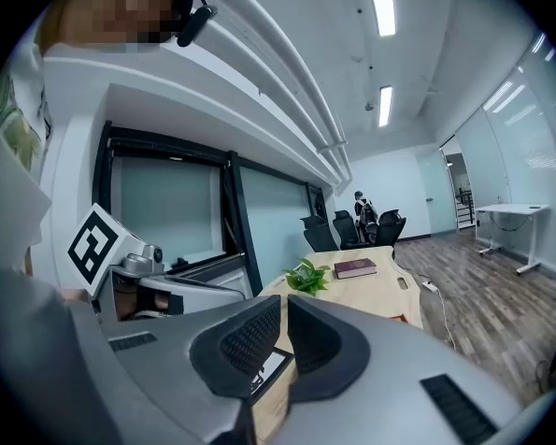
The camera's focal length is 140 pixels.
<question>If you measured from the camera, how much farther would the spot at pixel (292, 193) be than the spot at pixel (178, 210) (inches)?</question>
<answer>51.5</answer>
<question>please estimate depth for the spot at pixel (301, 113)
Measure in inches.</question>
<answer>42.7</answer>
<question>How far is it from the dark red book near (356, 267) over to the spot at pixel (410, 254) (inches)?</question>
<answer>107.4</answer>
<question>how far is the spot at pixel (292, 193) from the spot at pixel (160, 227) in real life
Measure in inches.</question>
<answer>70.7</answer>
